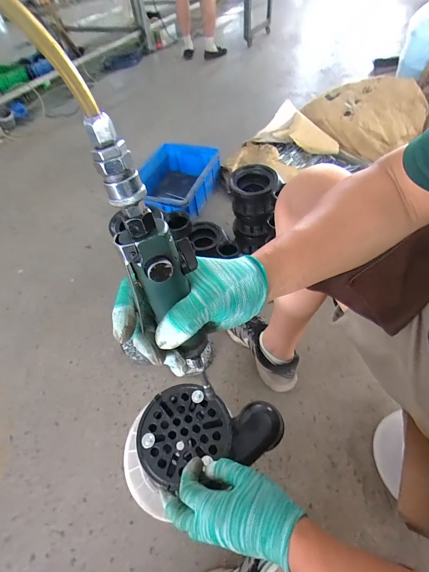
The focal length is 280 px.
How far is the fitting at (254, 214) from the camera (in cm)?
95.6
